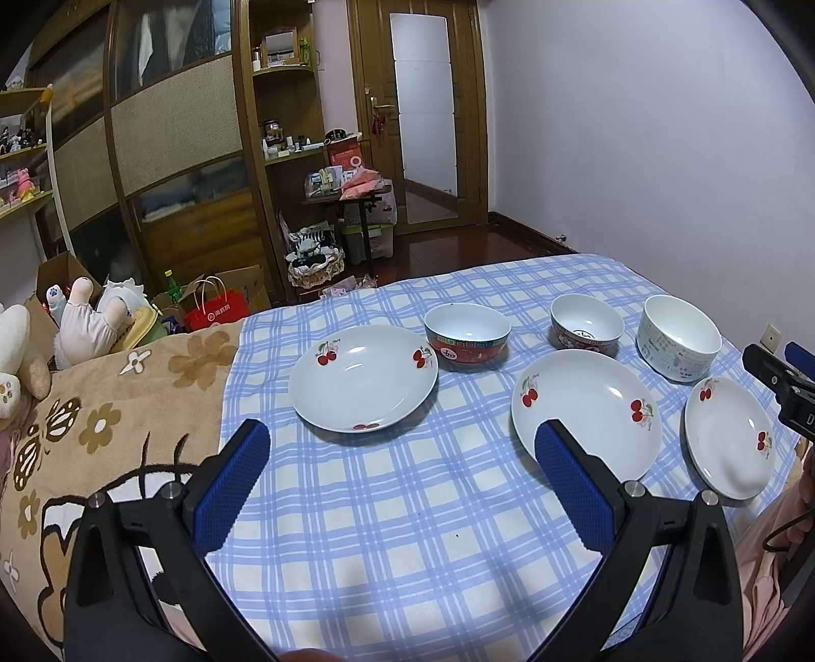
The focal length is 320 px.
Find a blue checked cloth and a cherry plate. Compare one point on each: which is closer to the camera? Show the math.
Blue checked cloth: pixel (423, 539), depth ≈ 23.1 cm
Cherry plate: pixel (363, 378), depth ≈ 40.2 cm
Depths: 23.1 < 40.2
Closer to the camera: blue checked cloth
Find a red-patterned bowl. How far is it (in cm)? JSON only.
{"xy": [462, 320], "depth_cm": 43.6}
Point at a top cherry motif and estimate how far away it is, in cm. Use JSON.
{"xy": [326, 352], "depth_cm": 43.5}
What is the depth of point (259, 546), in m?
0.222
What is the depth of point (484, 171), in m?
2.053
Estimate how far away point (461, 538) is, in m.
0.228
